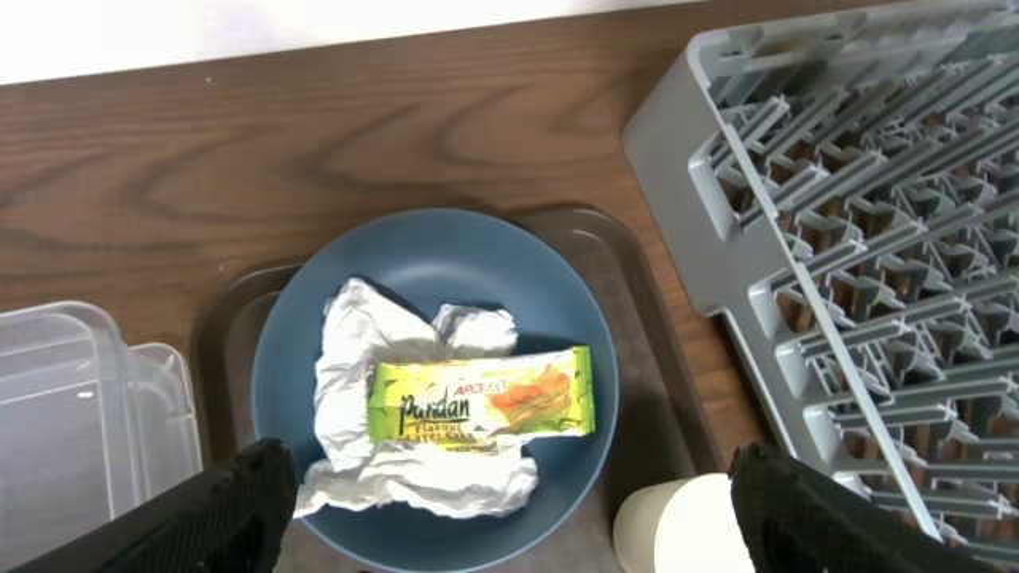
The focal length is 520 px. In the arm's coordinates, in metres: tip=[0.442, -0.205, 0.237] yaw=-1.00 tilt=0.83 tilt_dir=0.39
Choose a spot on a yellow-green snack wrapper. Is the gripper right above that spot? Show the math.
Yellow-green snack wrapper: at (454, 405)
Spot straight below the gripper: (435, 476)
Gap right in the picture ≈ 0.009 m
Gap up in the picture ≈ 0.040 m
Picture right, in the arm's axes = (cos(yaw), sin(yaw)) = (cos(-1.00), sin(-1.00)) = (0.540, -0.841)
Picture up, in the arm's axes = (-sin(yaw), cos(yaw)) = (0.841, 0.540)
Move = gap right × picture right + gap up × picture up = 0.009 × (0.540, -0.841) + 0.040 × (0.841, 0.540) = (0.038, 0.014) m
Goal = tip + move = (0.442, -0.205) + (0.038, 0.014) = (0.480, -0.191) m
Distance to move = √(0.038² + 0.014²) = 0.040 m
Lined up (within 0.02 m)? 0.040 ≥ 0.02, so no
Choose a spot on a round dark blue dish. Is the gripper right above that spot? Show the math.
Round dark blue dish: at (443, 255)
Spot straight below the gripper: (435, 476)
Gap right in the picture ≈ -0.003 m
Gap up in the picture ≈ 0.134 m
Picture right, in the arm's axes = (cos(yaw), sin(yaw)) = (cos(-1.00), sin(-1.00)) = (0.540, -0.841)
Picture up, in the arm's axes = (-sin(yaw), cos(yaw)) = (0.841, 0.540)
Move = gap right × picture right + gap up × picture up = -0.003 × (0.540, -0.841) + 0.134 × (0.841, 0.540) = (0.111, 0.075) m
Goal = tip + move = (0.442, -0.205) + (0.111, 0.075) = (0.553, -0.130) m
Distance to move = √(0.111² + 0.075²) = 0.134 m
Lined up (within 0.02 m)? 0.134 ≥ 0.02, so no
